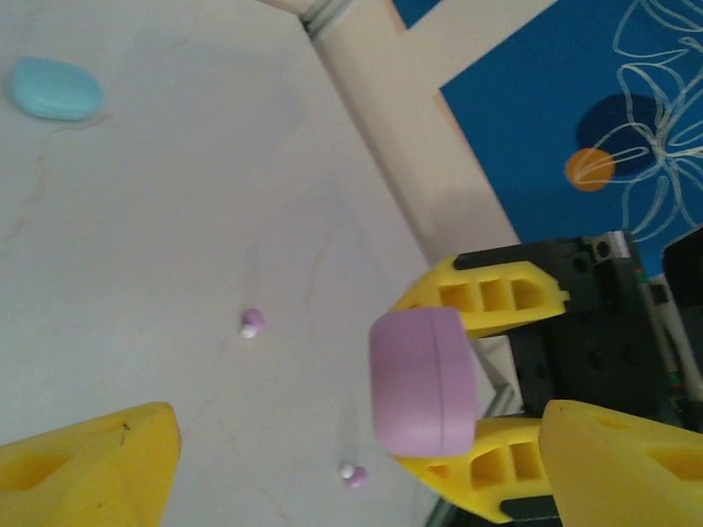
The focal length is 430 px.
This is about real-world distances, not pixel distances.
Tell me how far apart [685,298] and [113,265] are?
13.58 inches

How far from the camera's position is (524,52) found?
625mm

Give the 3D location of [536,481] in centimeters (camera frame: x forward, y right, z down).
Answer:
(13.0, 5.6, 6.6)

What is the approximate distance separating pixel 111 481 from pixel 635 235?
69.1cm

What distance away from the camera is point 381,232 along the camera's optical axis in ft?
2.078

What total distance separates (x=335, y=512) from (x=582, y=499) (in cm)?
35.3

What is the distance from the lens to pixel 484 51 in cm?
65.3

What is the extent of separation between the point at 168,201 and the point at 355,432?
283mm

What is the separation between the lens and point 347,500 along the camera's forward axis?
390 millimetres

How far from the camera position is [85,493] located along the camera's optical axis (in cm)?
6.2

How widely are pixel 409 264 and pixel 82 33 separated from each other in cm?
47.3

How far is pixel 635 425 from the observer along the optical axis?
0.239ft

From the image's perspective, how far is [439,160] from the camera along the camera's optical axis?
0.725 metres

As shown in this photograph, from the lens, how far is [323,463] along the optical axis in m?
0.387

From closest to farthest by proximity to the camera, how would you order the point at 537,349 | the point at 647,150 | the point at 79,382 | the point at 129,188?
the point at 537,349
the point at 79,382
the point at 129,188
the point at 647,150

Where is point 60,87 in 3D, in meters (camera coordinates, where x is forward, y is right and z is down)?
(0.322, -0.220, -0.133)

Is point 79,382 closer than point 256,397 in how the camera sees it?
Yes

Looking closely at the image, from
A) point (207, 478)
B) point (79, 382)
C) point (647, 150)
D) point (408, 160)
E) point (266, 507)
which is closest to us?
point (79, 382)

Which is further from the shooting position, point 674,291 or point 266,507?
point 266,507

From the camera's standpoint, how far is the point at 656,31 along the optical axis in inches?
21.37

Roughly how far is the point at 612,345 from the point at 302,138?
19.55 inches

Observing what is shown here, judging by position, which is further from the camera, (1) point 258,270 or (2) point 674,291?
(1) point 258,270

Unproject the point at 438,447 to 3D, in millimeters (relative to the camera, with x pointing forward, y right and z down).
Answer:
(104, 21, 45)
